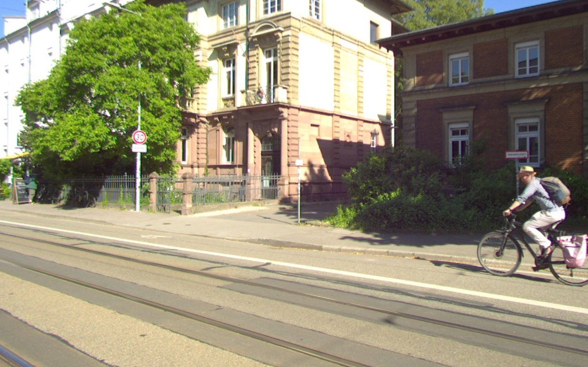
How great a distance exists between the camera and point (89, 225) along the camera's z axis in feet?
59.5

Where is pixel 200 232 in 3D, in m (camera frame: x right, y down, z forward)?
(-2.99, 1.55, 14.98)

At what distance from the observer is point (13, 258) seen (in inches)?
369

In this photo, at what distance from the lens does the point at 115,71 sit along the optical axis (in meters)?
20.3

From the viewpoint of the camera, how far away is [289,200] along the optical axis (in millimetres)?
22623

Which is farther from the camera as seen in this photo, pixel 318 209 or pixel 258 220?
pixel 318 209

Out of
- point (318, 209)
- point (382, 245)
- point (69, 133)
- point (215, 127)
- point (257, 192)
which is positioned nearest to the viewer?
point (382, 245)

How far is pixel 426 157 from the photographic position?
15621mm

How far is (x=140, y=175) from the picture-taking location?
28.7 meters

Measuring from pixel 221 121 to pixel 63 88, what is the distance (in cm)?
839

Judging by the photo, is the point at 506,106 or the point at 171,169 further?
the point at 171,169

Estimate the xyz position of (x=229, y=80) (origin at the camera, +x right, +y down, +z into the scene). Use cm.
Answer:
(-365, -575, 2613)

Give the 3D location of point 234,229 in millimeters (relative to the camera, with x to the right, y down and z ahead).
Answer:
(-1944, 1476, 15176)

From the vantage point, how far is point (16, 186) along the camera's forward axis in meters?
27.2

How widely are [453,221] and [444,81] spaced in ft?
27.0

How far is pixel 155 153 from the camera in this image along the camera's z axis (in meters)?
23.2

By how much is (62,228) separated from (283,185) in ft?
31.7

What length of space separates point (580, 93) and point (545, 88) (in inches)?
45.5

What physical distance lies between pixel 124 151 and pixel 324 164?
399 inches

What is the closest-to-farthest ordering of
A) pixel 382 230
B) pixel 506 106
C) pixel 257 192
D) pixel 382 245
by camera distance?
pixel 382 245
pixel 382 230
pixel 506 106
pixel 257 192

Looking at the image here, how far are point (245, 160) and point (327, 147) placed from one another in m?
4.57

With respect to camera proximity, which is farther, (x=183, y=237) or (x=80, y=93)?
(x=80, y=93)

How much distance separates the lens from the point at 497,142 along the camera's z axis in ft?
54.6
